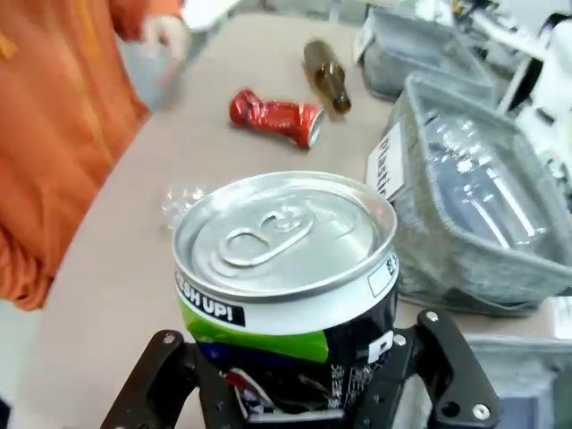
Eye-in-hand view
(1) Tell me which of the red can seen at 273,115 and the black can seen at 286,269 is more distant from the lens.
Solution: red can
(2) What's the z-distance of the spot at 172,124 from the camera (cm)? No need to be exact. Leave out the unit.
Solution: 45
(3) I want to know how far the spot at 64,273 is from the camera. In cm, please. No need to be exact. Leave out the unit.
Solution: 30
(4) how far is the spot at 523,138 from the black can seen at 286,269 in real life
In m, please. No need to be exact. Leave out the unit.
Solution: 0.49
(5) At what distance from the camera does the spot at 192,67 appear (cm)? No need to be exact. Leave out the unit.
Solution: 55
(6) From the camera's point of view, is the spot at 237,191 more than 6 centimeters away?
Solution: yep
